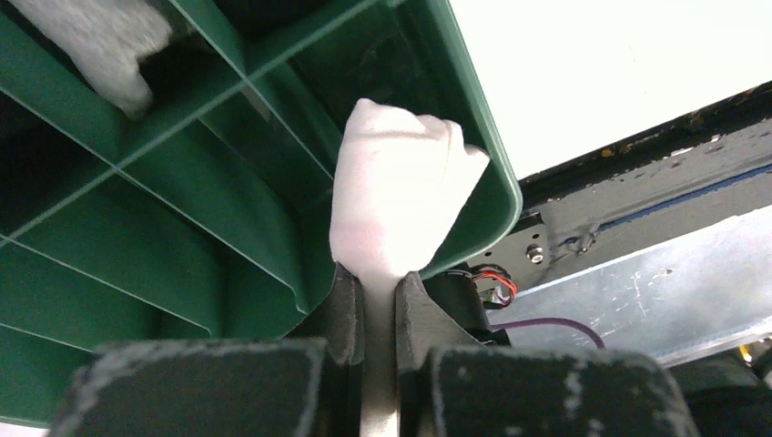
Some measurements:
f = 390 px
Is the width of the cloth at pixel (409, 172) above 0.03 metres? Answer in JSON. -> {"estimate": true}
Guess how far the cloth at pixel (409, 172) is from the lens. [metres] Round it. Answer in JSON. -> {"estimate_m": 0.12}
